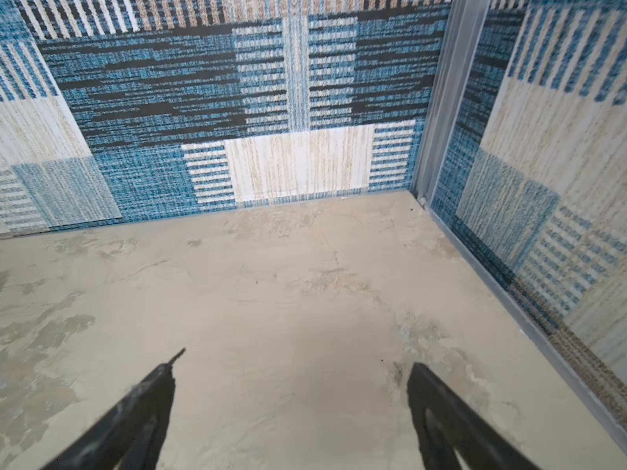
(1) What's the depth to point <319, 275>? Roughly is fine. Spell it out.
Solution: thirty-five centimetres
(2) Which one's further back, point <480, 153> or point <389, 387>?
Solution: point <480, 153>
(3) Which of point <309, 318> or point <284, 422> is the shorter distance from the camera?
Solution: point <284, 422>
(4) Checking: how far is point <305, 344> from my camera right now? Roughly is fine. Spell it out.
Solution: twenty-eight centimetres
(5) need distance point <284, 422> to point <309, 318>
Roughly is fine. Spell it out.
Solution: ten centimetres
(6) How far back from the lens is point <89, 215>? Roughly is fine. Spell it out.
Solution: forty-five centimetres
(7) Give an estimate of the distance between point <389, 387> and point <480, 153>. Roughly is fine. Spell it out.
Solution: thirty-two centimetres
